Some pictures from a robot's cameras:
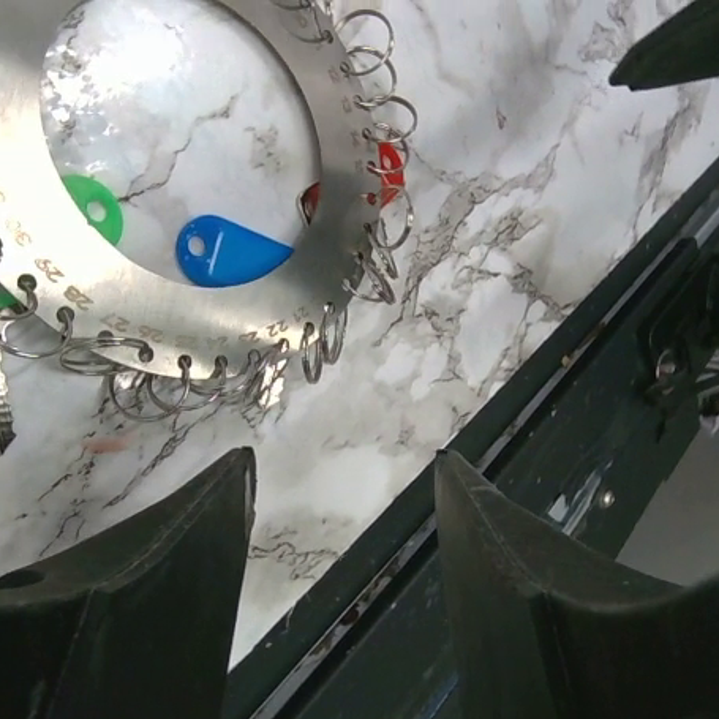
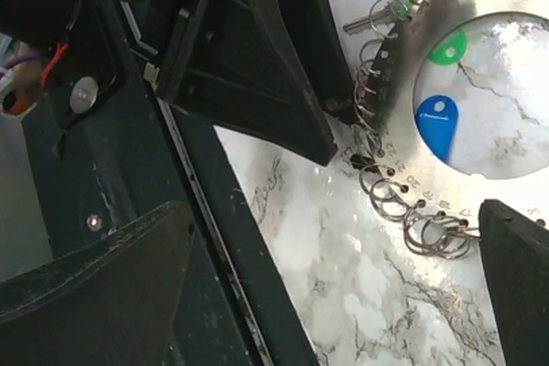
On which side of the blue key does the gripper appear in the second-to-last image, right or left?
right
